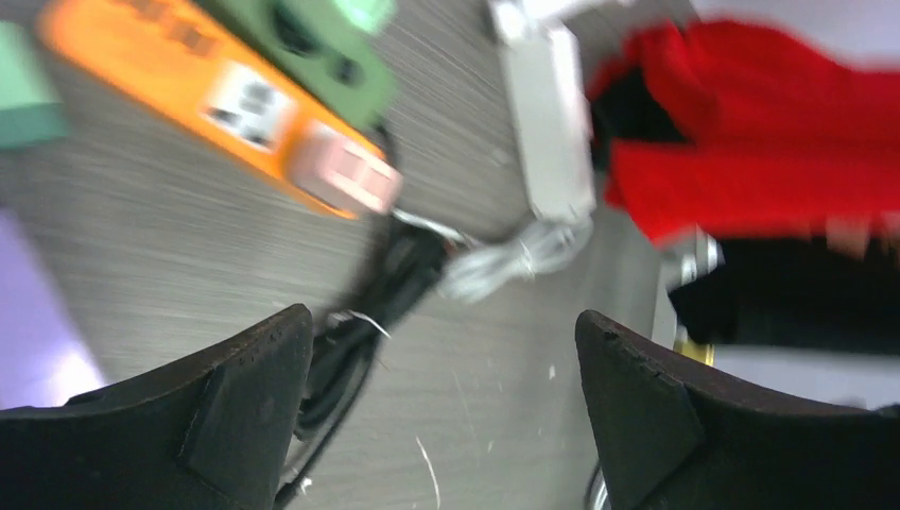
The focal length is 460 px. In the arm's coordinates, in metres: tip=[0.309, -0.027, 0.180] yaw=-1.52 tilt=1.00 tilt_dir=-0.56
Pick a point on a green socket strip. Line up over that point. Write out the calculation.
Green socket strip: pixel (301, 32)
Where the gripper would land: (256, 264)
Error right in the picture ≈ 0.014 m
Error up in the picture ≈ 0.125 m
Picture right, in the arm's axes = (cos(yaw), sin(yaw)) = (cos(-1.52), sin(-1.52)) = (0.051, -0.999)
Picture up, in the arm's axes = (-sin(yaw), cos(yaw)) = (0.999, 0.051)
Move = error right × picture right + error up × picture up = 0.014 × (0.051, -0.999) + 0.125 × (0.999, 0.051) = (0.126, -0.008) m
Goal = tip + move = (0.309, -0.027) + (0.126, -0.008) = (0.435, -0.035) m
Distance to move = √(0.126² + (-0.008)²) = 0.126 m
Lined up before moving (within 0.02 m)? 0.126 ≥ 0.02, so no
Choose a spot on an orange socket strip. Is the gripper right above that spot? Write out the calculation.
Orange socket strip: pixel (151, 45)
Where the gripper would land: (256, 264)
Error right in the picture ≈ -0.054 m
Error up in the picture ≈ 0.106 m
Picture right, in the arm's axes = (cos(yaw), sin(yaw)) = (cos(-1.52), sin(-1.52)) = (0.051, -0.999)
Picture up, in the arm's axes = (-sin(yaw), cos(yaw)) = (0.999, 0.051)
Move = error right × picture right + error up × picture up = -0.054 × (0.051, -0.999) + 0.106 × (0.999, 0.051) = (0.103, 0.059) m
Goal = tip + move = (0.309, -0.027) + (0.103, 0.059) = (0.412, 0.032) m
Distance to move = √(0.103² + 0.059²) = 0.119 m
Lined up (within 0.02 m)? 0.119 ≥ 0.02, so no
